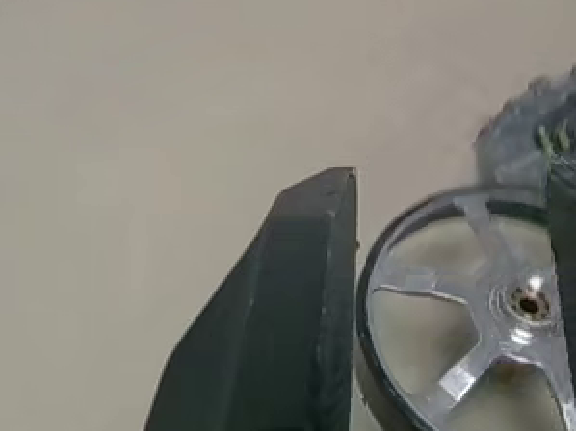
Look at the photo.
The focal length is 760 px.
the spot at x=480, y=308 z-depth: 20.4 cm
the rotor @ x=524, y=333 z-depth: 19.4 cm
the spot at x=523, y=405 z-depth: 18.8 cm
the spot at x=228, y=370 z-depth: 6.8 cm
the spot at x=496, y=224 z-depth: 22.3 cm
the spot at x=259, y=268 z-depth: 7.6 cm
